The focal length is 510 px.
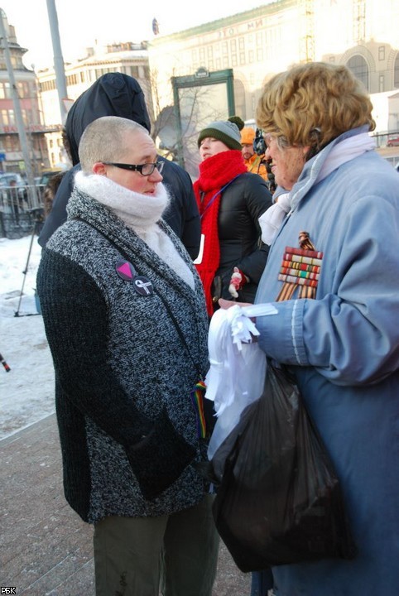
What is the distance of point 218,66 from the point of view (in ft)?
186

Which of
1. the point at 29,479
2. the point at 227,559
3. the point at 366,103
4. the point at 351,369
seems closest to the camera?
the point at 351,369

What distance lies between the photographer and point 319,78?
146 cm

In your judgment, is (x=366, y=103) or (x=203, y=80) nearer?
(x=366, y=103)

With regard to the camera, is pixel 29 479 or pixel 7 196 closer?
pixel 29 479

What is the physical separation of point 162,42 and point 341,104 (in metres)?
64.7

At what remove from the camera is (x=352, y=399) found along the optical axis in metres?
1.36

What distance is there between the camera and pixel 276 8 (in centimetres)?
5162

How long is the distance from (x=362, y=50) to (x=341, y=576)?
56.3 metres

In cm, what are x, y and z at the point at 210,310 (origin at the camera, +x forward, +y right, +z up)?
(368, 8, -9)

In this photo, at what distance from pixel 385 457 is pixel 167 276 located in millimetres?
862

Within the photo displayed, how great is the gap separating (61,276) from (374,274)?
0.88 m

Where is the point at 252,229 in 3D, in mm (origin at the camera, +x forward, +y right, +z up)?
(3566, 373, 477)

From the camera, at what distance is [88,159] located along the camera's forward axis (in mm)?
1723

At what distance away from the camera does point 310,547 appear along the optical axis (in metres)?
1.36

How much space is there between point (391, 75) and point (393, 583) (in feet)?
180

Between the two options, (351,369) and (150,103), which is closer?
(351,369)

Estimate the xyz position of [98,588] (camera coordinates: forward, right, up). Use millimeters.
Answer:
(1751, -348, -998)

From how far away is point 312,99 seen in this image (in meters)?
1.45

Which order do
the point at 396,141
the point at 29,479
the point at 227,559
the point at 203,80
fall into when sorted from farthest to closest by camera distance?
the point at 396,141, the point at 203,80, the point at 29,479, the point at 227,559

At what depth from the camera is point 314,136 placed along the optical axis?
1.49 meters

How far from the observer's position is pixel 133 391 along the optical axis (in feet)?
5.33

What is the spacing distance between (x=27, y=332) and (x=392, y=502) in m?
5.52
